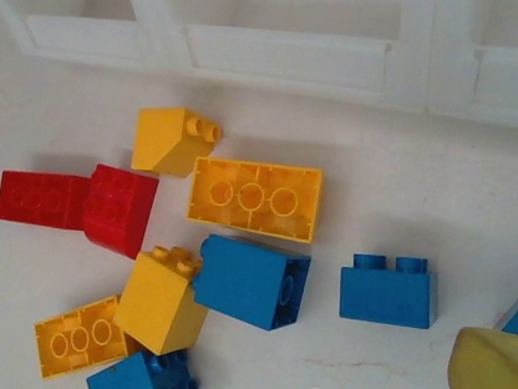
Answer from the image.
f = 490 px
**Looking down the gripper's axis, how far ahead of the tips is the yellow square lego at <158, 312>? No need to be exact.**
106 millimeters

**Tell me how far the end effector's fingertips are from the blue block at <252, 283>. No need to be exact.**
115 millimeters

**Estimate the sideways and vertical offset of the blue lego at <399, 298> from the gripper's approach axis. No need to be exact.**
right: 69 millimeters; down: 47 millimeters

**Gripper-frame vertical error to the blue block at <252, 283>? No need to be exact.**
down: 61 millimeters

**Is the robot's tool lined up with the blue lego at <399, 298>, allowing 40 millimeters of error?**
no

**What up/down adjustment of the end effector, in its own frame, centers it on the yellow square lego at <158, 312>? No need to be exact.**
down: 87 millimeters

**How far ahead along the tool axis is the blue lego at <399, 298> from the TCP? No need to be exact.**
69 millimeters

